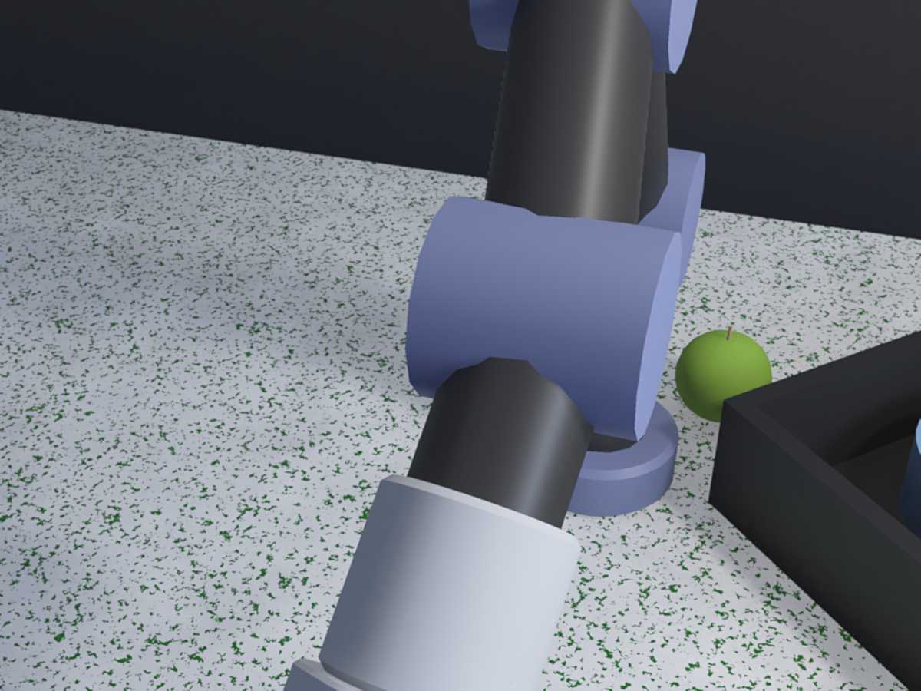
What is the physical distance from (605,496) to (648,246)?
34.3 centimetres

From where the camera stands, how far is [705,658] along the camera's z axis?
664 mm

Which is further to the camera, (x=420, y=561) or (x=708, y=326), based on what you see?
(x=708, y=326)

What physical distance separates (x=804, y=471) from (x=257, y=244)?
503 millimetres

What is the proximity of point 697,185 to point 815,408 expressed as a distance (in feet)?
0.53

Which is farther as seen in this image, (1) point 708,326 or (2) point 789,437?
(1) point 708,326

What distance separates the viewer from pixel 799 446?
0.69 metres

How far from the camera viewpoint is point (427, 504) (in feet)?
1.33

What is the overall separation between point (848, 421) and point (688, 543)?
0.13 meters

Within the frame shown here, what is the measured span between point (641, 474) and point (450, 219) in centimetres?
34.3

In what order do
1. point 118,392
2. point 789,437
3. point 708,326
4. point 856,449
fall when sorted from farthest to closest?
point 708,326
point 118,392
point 856,449
point 789,437

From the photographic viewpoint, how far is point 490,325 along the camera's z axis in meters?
0.42

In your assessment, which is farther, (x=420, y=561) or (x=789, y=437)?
(x=789, y=437)

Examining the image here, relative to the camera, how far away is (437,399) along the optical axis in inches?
17.12

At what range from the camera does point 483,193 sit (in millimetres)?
1089

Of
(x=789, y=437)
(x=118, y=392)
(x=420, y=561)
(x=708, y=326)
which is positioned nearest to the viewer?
(x=420, y=561)

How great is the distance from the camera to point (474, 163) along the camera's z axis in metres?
1.27

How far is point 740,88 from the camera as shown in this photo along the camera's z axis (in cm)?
114.9

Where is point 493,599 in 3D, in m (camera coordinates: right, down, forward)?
(0.010, 0.078, 0.399)

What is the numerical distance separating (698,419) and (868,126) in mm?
438

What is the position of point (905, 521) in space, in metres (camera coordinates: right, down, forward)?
(0.257, 0.102, 0.744)

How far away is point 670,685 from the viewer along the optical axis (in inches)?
25.54

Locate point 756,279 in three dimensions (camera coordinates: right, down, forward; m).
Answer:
(0.224, -0.050, 0.977)
